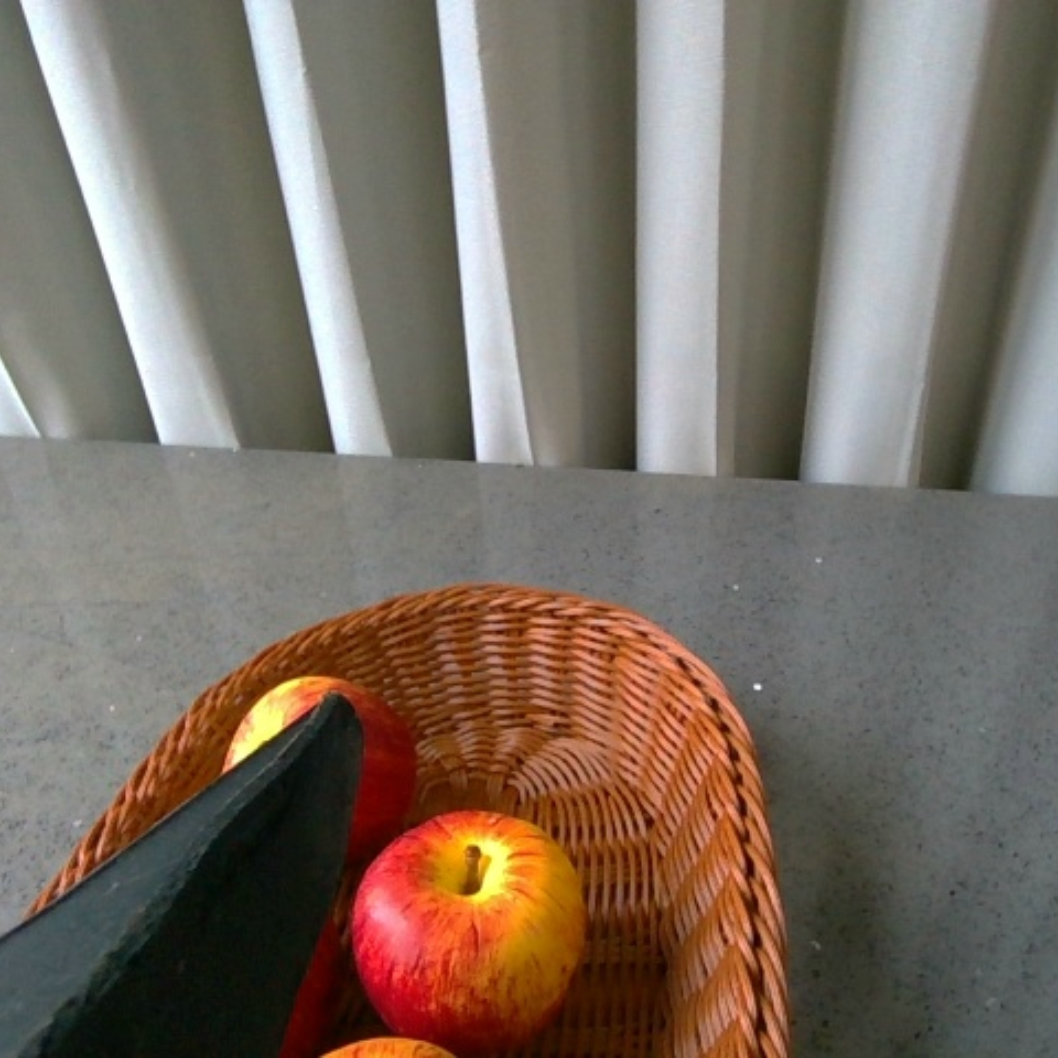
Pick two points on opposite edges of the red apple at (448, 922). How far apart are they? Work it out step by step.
Physical size ≈ 7.1 cm
Edges: (357, 889), (573, 967)
Size in pixels = sqrt((573 - 357)^2 + (967 - 889)^2) = 230 px
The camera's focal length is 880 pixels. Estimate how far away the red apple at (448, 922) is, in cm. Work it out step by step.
Depth = focal length * physical size / size in pixels = 880 * 7.1 / 230 = 27.2 cm
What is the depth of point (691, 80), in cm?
53.1
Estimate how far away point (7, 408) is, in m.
0.728
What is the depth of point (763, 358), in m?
0.657
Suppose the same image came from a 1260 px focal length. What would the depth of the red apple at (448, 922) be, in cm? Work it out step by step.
Depth = focal length * physical size / size in pixels = 1260 * 7.1 / 230 = 38.9 cm
